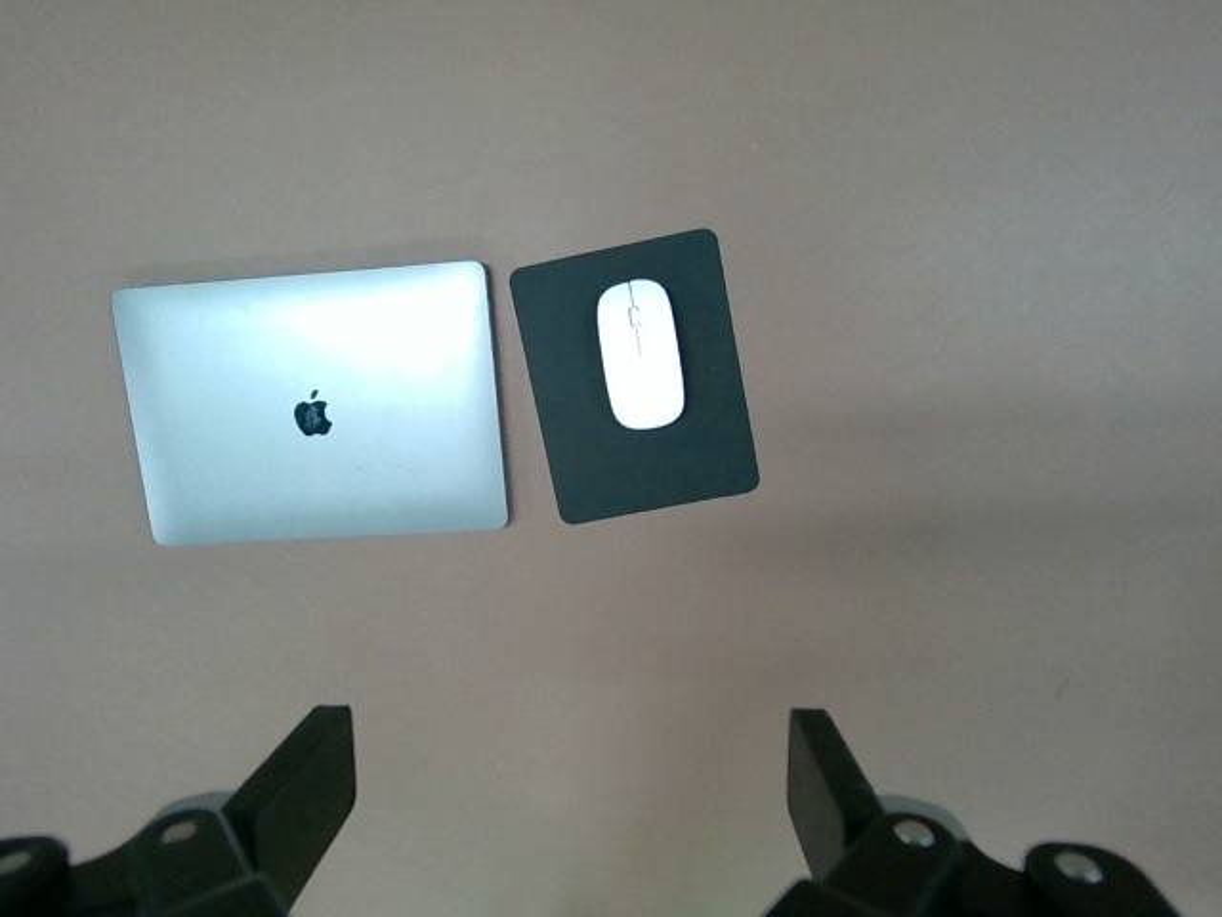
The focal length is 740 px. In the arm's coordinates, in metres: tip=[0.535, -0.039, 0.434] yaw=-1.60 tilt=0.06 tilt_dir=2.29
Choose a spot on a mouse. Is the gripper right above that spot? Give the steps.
Mouse: at (642, 352)
Where the gripper would land: (630, 472)
Error right in the image ≈ 0.012 m
Error up in the image ≈ 0.095 m
Image right, in the arm's axes = (cos(yaw), sin(yaw)) = (cos(-1.60), sin(-1.60)) = (-0.029, -1.000)
Image up, in the arm's axes = (-sin(yaw), cos(yaw)) = (1.000, -0.029)
Move = error right · image right + error up · image up = 0.012 · (-0.029, -1.000) + 0.095 · (1.000, -0.029) = (0.095, -0.015) m
Target = tip + move = (0.535, -0.039) + (0.095, -0.015) = (0.630, -0.054) m
Length of the move = √(0.095² + (-0.015)²) = 0.096 m
Lined up (within 0.02 m)? 0.096 ≥ 0.02, so no
